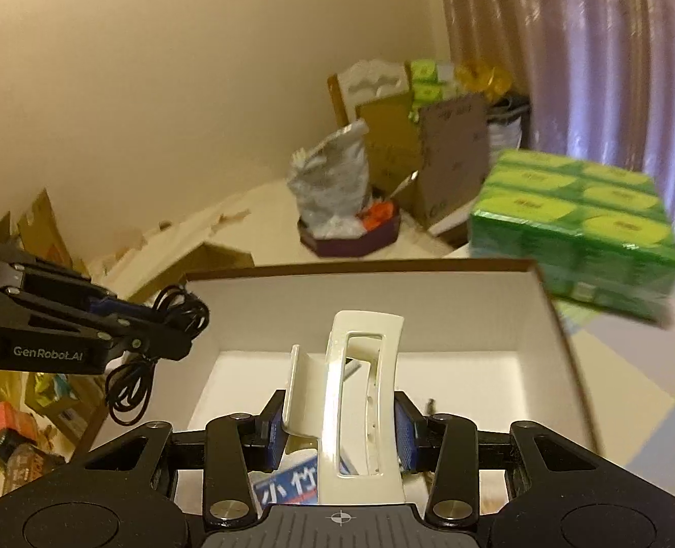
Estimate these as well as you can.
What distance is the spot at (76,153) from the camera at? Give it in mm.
Looks like 1097 mm.
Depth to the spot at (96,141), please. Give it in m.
1.114 m from the camera.
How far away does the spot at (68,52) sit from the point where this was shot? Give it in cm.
It's about 90.3 cm away.
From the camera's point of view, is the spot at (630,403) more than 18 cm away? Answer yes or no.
yes
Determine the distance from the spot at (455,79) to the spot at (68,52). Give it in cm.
Approximately 135.7 cm.
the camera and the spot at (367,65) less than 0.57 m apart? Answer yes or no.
no
